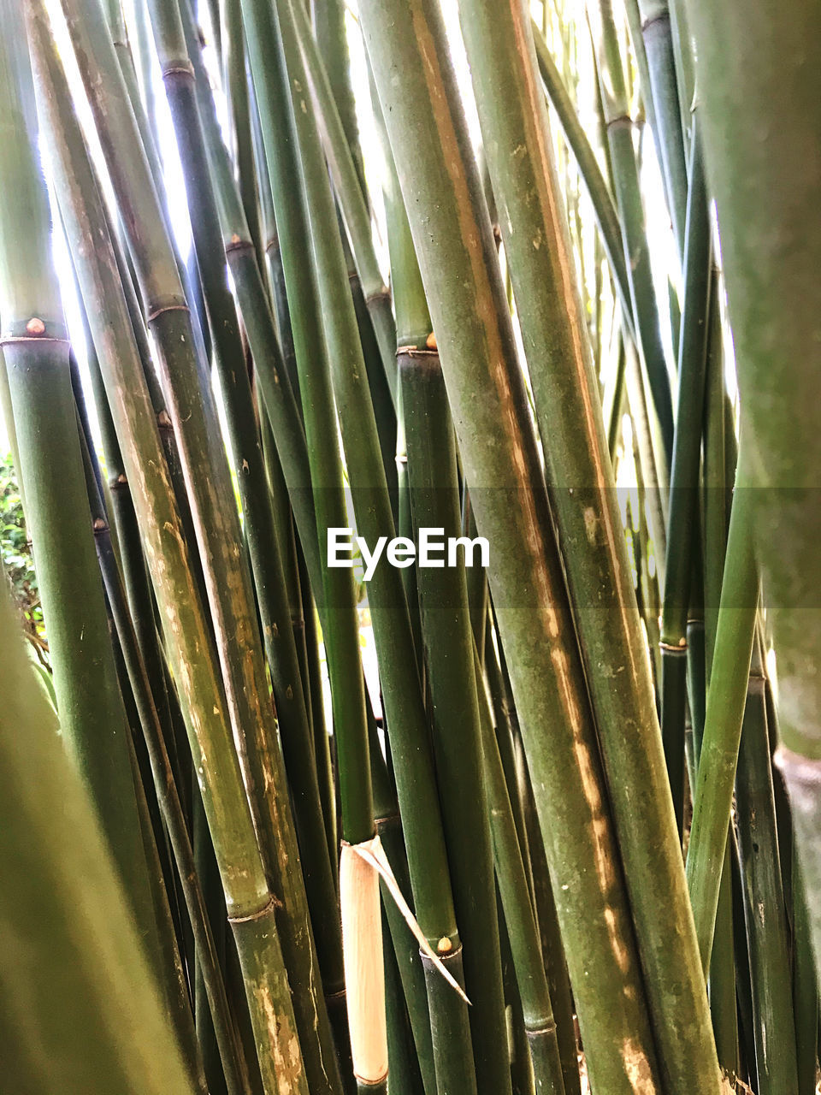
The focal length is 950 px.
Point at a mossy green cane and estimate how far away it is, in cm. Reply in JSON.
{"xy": [590, 529], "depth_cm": 57.2}
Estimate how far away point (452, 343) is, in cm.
56.1
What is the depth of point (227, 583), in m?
0.772
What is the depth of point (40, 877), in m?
0.335
